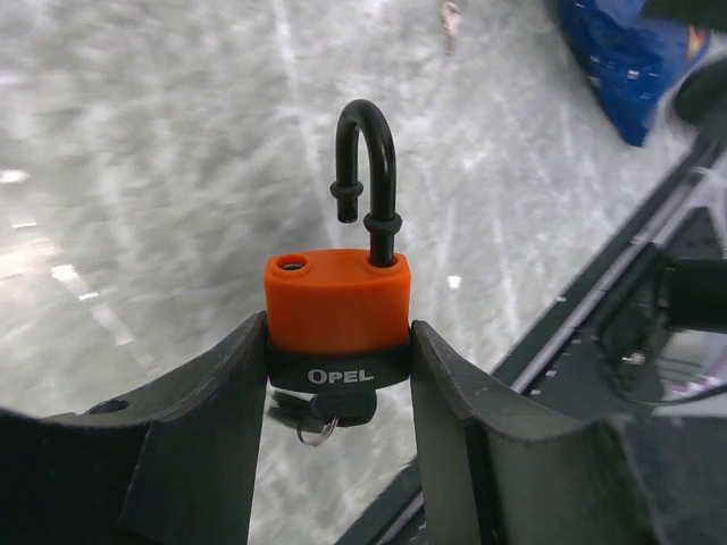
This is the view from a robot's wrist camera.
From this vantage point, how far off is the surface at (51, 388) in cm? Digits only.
19.7

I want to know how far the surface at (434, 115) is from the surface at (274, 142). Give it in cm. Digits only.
11.2

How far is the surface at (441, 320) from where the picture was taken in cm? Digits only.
29.6

